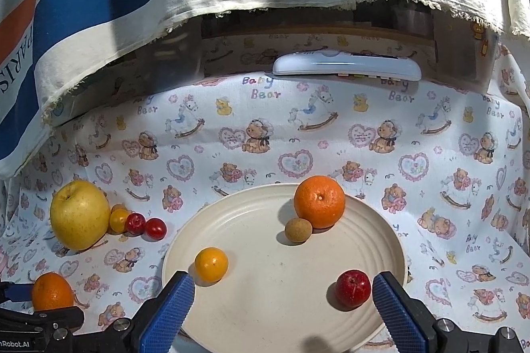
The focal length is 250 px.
How wide must the gripper open to fit around the large orange near (320, 198)? (in meters) A rough figure will do. -> The physical width of the large orange near (320, 198) comes out to 0.05 m.
How about the small brown fruit near (298, 229), does it exceed 0.01 m across? (yes/no) -> yes
Is the small brown fruit near (298, 229) farther from the camera than the plate, or is it the other way around? -> Between the small brown fruit near (298, 229) and the plate, the one lying at greater depth is the small brown fruit.
